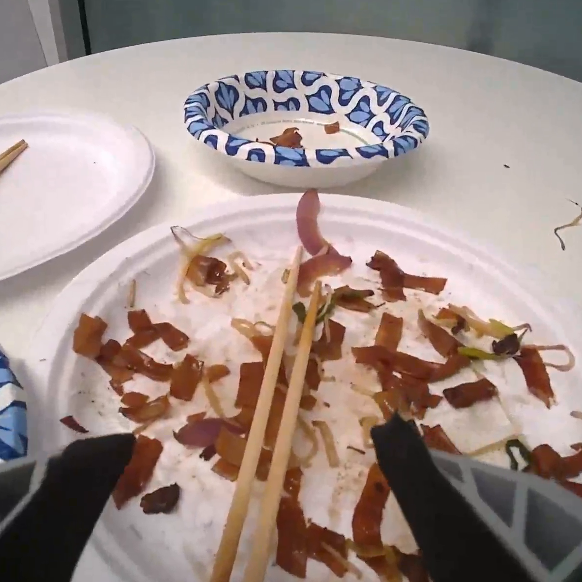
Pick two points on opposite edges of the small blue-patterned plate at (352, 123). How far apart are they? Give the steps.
Actual size ≈ 16.4 cm
Edges: (183, 117), (423, 139)
Size in pixels = sqrt((423 - 183)^2 + (139 - 117)^2) = 241 px
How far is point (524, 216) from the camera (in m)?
0.321
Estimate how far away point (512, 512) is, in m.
0.079
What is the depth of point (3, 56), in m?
0.923
